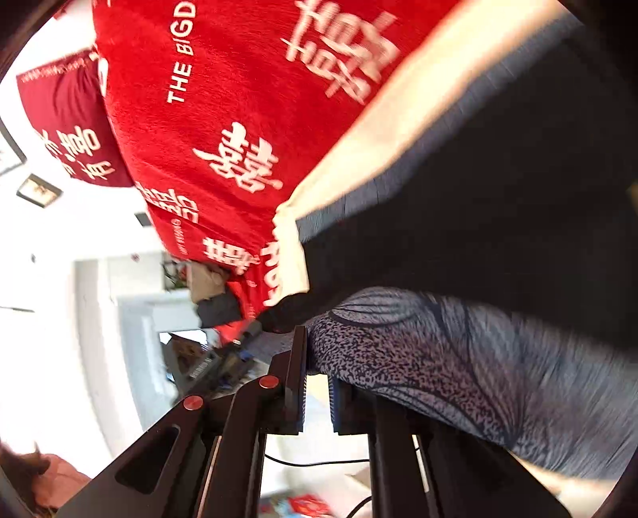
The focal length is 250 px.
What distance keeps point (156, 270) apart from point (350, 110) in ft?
10.99

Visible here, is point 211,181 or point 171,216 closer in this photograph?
point 211,181

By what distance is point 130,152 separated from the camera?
0.45 m

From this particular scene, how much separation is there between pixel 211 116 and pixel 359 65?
28.7 centimetres

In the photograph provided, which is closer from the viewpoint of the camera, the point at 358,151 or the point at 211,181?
the point at 358,151

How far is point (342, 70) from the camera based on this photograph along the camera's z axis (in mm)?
254

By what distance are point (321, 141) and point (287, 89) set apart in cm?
13.2

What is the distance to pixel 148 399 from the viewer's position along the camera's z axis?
2.77 meters

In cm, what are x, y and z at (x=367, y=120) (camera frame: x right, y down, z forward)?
(8.5, -23.4, 32.8)

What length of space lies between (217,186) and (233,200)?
0.07m

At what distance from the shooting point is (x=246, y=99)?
33.1 cm

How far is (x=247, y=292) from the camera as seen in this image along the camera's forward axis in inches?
46.49

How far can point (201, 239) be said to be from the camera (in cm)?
105.8

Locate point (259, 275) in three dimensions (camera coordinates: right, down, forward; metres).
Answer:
(-0.216, 0.023, 0.967)

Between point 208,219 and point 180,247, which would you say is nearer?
point 208,219

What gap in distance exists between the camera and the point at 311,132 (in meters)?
0.40

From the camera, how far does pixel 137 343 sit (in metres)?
2.86

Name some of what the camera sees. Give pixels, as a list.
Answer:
- white wall (48, 244)
